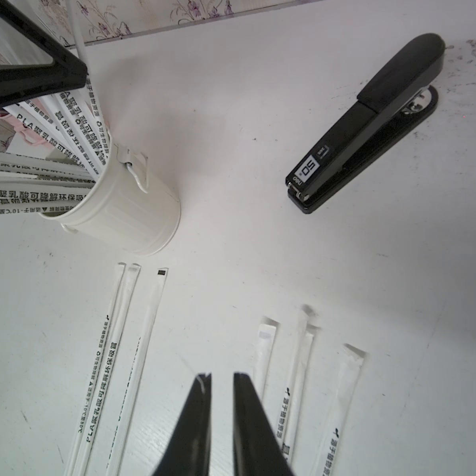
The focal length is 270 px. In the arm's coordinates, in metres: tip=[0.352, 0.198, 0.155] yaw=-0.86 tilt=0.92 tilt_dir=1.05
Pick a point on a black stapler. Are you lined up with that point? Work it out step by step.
Black stapler: pixel (397, 100)
Spot straight below the gripper: (289, 369)
Error right in the picture ~ 0.106 m
Error up in the picture ~ 0.180 m
Picture right, in the arm's axes = (cos(yaw), sin(yaw)) = (cos(-0.86), sin(-0.86)) = (0.652, -0.758)
Picture up, in the arm's axes = (-sin(yaw), cos(yaw)) = (0.758, 0.652)
Move = error right * picture right + error up * picture up = 0.106 * (0.652, -0.758) + 0.180 * (0.758, 0.652) = (0.206, 0.037) m
Goal = tip + move = (0.352, 0.198) + (0.206, 0.037) = (0.558, 0.235) m
Length of the move = sqrt(0.206**2 + 0.037**2) = 0.209 m
Lined up (within 0.02 m)? 0.209 >= 0.02, so no
